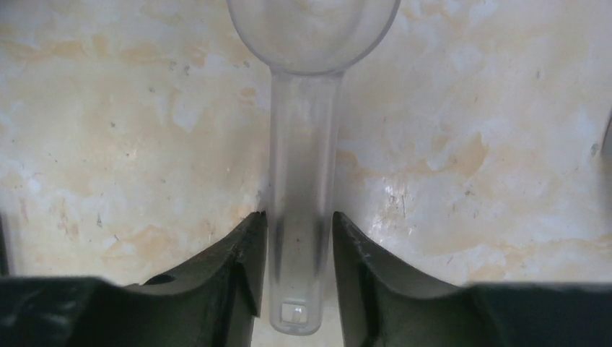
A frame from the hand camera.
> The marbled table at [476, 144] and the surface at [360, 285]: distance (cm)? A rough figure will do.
Roughly 10 centimetres
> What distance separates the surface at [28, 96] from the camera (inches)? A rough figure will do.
Roughly 6 inches
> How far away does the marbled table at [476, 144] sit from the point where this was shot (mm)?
Roughly 146 millimetres
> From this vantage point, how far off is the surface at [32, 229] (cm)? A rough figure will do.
Roughly 16 centimetres
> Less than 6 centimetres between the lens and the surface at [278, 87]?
No
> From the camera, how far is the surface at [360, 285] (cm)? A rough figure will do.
Roughly 8 centimetres
